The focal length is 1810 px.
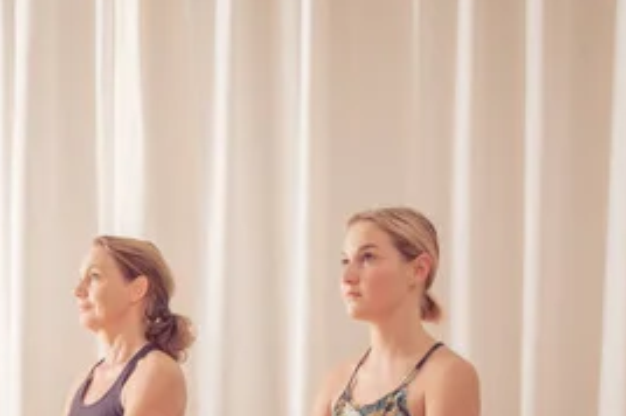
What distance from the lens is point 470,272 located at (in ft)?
14.2

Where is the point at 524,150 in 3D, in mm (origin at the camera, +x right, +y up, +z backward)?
(503, 135, -4385)

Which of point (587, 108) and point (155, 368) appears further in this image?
point (587, 108)

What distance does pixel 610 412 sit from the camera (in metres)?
4.31

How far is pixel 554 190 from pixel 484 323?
36 cm

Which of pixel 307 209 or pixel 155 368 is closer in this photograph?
pixel 155 368

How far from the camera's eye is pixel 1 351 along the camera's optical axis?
13.8ft

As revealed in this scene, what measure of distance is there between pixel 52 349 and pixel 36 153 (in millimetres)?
460

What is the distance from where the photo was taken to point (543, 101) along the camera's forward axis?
4.37 m

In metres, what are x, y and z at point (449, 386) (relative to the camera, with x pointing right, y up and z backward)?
(0.22, -0.29, -2.93)

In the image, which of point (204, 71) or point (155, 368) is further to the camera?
point (204, 71)

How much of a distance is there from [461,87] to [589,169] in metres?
0.36

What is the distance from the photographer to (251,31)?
4.35 metres

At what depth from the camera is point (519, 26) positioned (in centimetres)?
442

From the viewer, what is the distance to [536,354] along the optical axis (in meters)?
4.31

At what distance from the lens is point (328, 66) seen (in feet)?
14.2

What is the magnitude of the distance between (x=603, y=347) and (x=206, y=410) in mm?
956

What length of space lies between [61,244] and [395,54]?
3.01ft

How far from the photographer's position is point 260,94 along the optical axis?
4330 millimetres

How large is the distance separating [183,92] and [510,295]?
91 centimetres

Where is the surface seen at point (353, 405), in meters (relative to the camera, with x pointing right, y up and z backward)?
(0.07, -0.33, -3.05)
